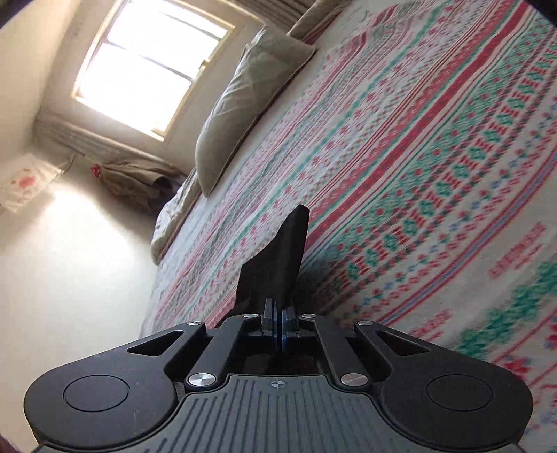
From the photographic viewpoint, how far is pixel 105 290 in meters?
1.614

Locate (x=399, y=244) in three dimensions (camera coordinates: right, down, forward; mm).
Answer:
(75, 2, 152)

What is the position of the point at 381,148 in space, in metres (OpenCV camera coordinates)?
(0.089, -0.081, 0.206)

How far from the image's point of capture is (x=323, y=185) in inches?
10.36

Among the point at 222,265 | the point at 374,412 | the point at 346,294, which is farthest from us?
the point at 222,265

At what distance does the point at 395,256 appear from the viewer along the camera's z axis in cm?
15.1

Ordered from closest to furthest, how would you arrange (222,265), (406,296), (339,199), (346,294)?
(406,296) < (346,294) < (339,199) < (222,265)

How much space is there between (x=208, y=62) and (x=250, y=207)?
2231mm

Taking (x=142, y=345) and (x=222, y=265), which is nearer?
(x=142, y=345)

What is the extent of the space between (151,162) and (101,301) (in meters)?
1.421

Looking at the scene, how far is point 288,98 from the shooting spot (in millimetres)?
601

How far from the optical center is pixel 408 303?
0.129 metres

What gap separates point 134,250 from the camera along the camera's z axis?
207.7 centimetres

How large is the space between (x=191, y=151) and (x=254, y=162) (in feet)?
6.910

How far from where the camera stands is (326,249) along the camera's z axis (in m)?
0.215

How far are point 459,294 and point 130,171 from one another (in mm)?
2615

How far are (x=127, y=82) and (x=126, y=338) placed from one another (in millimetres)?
2339

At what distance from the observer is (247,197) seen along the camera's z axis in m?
0.484

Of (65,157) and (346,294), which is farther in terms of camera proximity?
(65,157)

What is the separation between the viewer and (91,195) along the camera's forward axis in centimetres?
205.3

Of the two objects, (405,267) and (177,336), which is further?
(405,267)

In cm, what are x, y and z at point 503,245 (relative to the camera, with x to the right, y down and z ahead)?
(10.8, 0.2, 9.1)

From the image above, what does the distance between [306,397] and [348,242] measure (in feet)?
0.514
